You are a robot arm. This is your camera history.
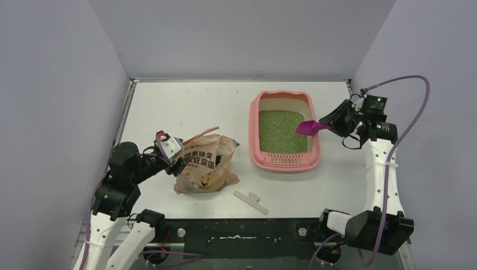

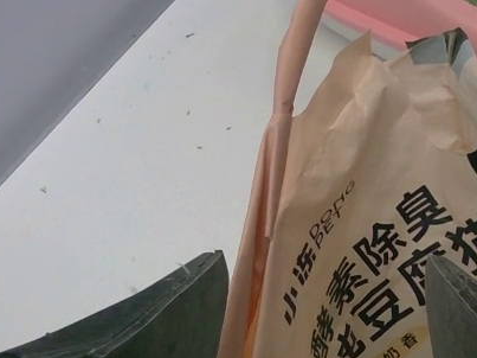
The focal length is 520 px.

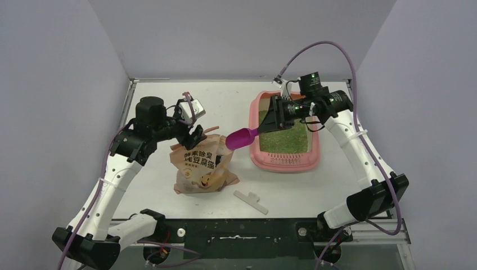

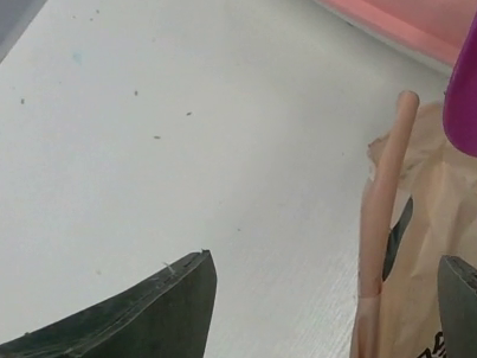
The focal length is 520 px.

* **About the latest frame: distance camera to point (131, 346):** 96 millimetres
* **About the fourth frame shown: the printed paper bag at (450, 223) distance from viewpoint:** 175 millimetres
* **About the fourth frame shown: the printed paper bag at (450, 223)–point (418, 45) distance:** 223 millimetres
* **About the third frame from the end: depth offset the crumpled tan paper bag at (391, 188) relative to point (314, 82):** -339 millimetres
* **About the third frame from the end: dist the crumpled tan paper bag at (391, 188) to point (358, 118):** 33 millimetres
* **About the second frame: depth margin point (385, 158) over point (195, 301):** 84 millimetres
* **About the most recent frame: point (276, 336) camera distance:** 419 millimetres
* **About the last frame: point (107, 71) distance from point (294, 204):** 240 millimetres
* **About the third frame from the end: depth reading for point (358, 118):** 204 millimetres
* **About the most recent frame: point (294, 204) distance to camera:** 444 millimetres
